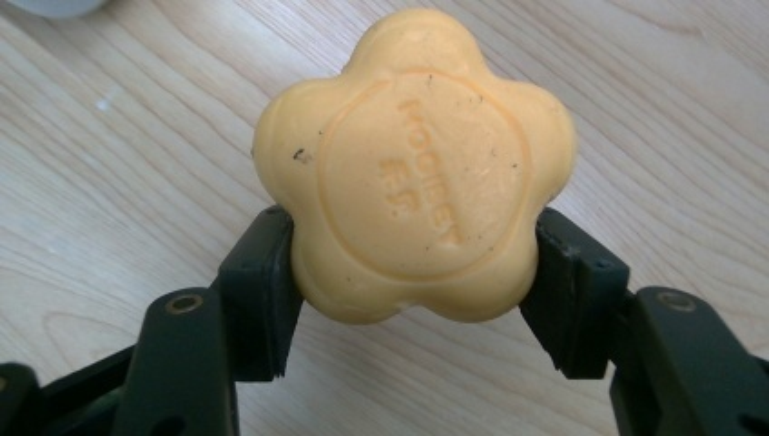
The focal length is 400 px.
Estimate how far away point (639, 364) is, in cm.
6.5
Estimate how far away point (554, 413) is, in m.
0.151
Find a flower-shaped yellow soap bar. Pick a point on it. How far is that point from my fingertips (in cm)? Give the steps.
Where the fingertips would meet: at (415, 240), depth ≈ 11.2 cm
Flower-shaped yellow soap bar: at (414, 149), depth ≈ 6.0 cm
Ahead = object depth - fingertip depth = 6.0 - 11.2 = -5.2 cm
Right of the fingertips ≈ -0.4 cm
Down from the fingertips ≈ -1.7 cm
Straight-line distance = √(ahead² + right² + down²) = √((-5.2)² + (-0.4)² + (-1.7)²) = 5.5 cm
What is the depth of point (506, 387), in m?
0.149
